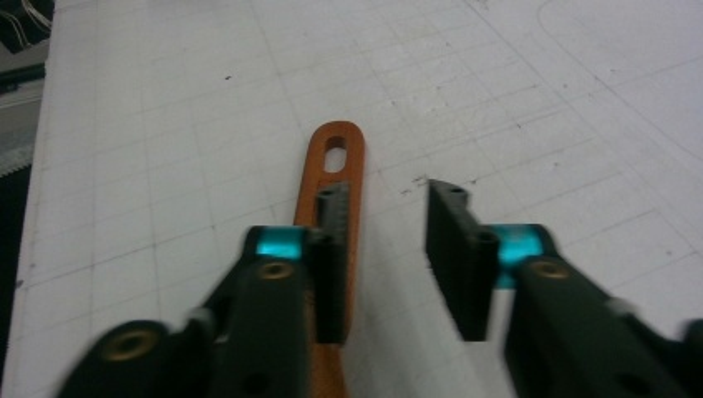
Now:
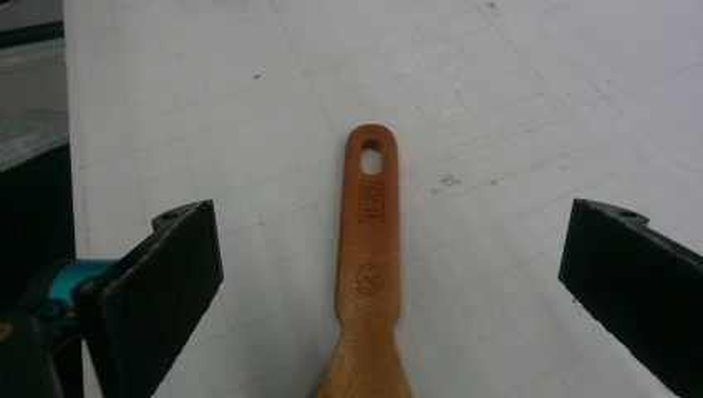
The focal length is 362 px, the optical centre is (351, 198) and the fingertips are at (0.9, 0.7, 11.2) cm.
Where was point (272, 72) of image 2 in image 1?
[244, 73]
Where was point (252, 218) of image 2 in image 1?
[204, 220]
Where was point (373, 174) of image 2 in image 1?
[335, 173]
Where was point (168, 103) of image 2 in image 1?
[135, 106]
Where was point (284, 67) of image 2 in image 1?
[257, 67]
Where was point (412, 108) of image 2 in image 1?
[387, 105]
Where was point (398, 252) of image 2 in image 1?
[355, 258]
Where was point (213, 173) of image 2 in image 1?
[170, 174]
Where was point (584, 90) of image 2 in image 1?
[584, 81]
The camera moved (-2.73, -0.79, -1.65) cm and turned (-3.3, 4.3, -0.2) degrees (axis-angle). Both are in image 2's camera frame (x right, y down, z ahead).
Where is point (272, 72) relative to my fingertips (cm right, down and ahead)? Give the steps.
Same point in image 1: (244, 73)
Lens distortion: small
With the camera's turn undone = (244, 73) rotated by (3.3, -4.3, 0.2) degrees = (211, 45)
Disparity in x = 211 - 272 = -61 px
Pixels from centre = 211 - 351 = -140 px
Depth = (focal length * move right - pixels from centre * move ahead) / disparity = (362 * (-2.73) - (-140) * (-1.65)) / (-61) = (-988.26 - 231) / (-61) = -1219.26 / (-61) = 20.0 cm
Right of the camera = (x - centre x) * depth / focal length = (272 - 351) * 20.0 / 362 = -4.4 cm
Down from the camera = (y - centre y) * depth / focal length = (72 - 198) * 20.0 / 362 = -7.0 cm
Offset = (right, down, depth) - fingertips = (-4.4, -7.0, 20.0) - (0.9, 0.7, 11.2) = (-5.3, -7.7, 8.8) cm
If I closed now, would that point be between the fingertips? no
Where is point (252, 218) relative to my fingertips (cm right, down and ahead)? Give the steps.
Same point in image 1: (204, 220)
Lens distortion: small
With the camera's turn undone = (204, 220) rotated by (3.3, -4.3, 0.2) degrees = (172, 199)
Disparity in x = 172 - 252 = -80 px
Pixels from centre = 172 - 351 = -179 px
Depth = (focal length * move right - pixels from centre * move ahead) / disparity = (362 * (-2.73) - (-179) * (-1.65)) / (-80) = (-988.26 - 295.35) / (-80) = -1283.61 / (-80) = 16.0 cm
Right of the camera = (x - centre x) * depth / focal length = (252 - 351) * 16.0 / 362 = -4.4 cm
Down from the camera = (y - centre y) * depth / focal length = (218 - 198) * 16.0 / 362 = 0.9 cm
Offset = (right, down, depth) - fingertips = (-4.4, 0.9, 16.0) - (0.9, 0.7, 11.2) = (-5.3, 0.2, 4.8) cm
If I closed now, would that point be between the fingertips? no
